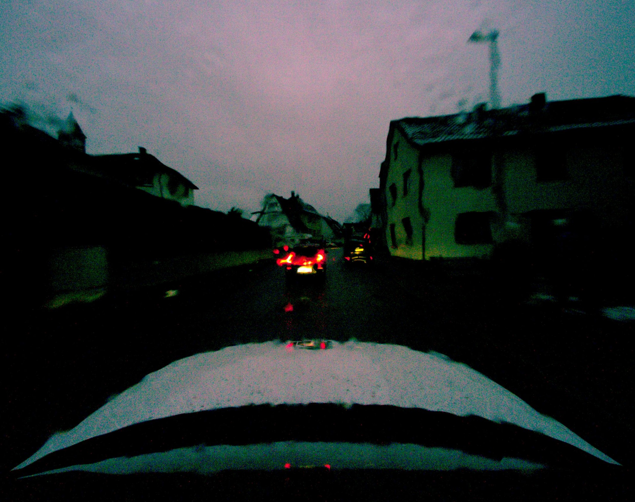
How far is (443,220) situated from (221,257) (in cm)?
1159

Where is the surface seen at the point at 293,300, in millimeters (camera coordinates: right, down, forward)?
(-847, 1702, 9589)

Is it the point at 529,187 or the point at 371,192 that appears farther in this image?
the point at 371,192

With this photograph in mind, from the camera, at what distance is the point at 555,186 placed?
484 inches

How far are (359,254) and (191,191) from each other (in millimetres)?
29822

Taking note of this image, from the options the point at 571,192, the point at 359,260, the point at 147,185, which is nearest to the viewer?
the point at 571,192

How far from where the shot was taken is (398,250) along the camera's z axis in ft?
58.8

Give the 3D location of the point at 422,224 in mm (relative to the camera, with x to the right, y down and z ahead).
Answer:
(5039, -1265, 13221)

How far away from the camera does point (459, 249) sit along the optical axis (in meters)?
13.0

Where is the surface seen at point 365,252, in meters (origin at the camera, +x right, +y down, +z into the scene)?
(2.93, 0.10, 16.85)

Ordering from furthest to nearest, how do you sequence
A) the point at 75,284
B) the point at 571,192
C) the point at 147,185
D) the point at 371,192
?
the point at 371,192 → the point at 147,185 → the point at 571,192 → the point at 75,284

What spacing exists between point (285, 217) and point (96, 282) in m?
44.6

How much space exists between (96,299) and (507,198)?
15.9 metres

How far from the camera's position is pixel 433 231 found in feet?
43.2

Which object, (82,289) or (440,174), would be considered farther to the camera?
(440,174)

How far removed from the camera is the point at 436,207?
43.0 feet

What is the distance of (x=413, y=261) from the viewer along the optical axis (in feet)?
46.6

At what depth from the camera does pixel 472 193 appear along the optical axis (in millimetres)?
12824

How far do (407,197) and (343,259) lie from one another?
205 inches

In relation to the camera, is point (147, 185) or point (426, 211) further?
point (147, 185)

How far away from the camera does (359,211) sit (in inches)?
1640

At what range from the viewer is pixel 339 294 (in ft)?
25.5

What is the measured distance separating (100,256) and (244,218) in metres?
12.3
